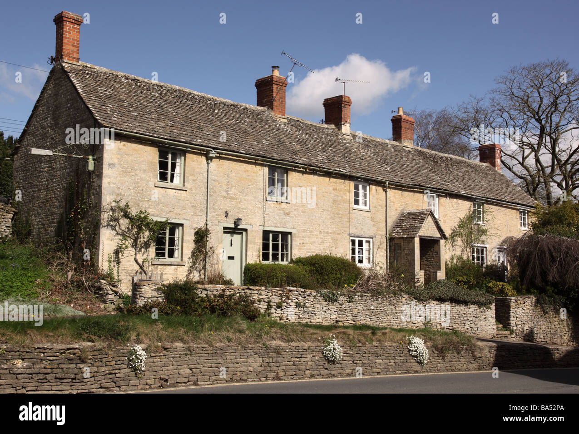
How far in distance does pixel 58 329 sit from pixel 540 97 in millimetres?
39395

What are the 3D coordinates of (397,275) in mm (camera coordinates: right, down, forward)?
(4807, 2626, 24154)

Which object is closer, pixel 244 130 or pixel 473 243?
pixel 244 130

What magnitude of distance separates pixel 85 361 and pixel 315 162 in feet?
47.0

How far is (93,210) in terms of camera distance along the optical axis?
716 inches

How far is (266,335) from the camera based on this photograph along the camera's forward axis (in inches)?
604

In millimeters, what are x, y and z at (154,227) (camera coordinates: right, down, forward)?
(-4582, 346, 18346)

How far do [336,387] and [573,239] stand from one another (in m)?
17.1

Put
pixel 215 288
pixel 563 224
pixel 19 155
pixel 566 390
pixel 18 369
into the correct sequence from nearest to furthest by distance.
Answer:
pixel 18 369, pixel 566 390, pixel 215 288, pixel 19 155, pixel 563 224

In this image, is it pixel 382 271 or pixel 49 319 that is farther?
pixel 382 271

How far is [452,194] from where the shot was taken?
29435 mm

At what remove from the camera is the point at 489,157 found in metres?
38.6

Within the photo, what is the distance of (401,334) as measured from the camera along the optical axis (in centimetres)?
1774

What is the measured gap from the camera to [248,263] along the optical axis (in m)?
20.6

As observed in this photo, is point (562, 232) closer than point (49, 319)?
No

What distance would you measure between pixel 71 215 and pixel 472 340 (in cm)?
1472

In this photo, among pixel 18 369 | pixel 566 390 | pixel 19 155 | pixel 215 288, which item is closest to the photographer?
pixel 18 369

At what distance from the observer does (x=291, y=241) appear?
22.4m

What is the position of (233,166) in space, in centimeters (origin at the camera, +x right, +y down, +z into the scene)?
(-218, -197, 2112)

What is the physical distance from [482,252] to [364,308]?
1315 centimetres

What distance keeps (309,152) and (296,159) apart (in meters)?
1.53

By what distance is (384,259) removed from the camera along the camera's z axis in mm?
25889

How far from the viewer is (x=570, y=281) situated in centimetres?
2434
